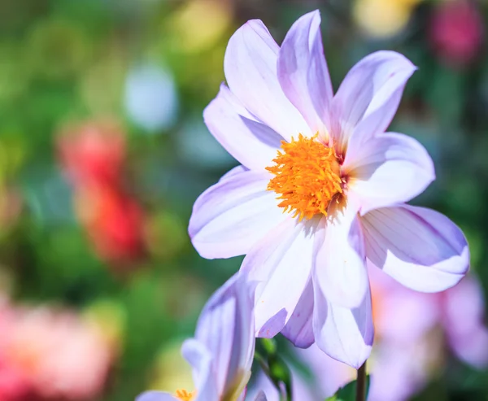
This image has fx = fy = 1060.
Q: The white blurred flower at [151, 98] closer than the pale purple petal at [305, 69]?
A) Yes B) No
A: B
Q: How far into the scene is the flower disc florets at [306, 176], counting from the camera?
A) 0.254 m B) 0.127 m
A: A
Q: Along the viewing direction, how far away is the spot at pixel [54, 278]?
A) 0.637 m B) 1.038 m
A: A
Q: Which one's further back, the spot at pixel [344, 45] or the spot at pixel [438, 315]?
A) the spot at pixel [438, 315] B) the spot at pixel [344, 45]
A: B
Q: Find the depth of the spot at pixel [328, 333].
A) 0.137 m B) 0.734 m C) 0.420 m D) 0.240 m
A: D
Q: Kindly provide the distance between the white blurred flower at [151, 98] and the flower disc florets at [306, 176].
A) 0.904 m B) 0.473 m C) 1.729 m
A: B
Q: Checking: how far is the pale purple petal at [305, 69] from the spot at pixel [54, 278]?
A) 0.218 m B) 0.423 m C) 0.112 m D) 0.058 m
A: B
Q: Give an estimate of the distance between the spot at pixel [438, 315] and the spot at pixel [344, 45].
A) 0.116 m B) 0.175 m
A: B
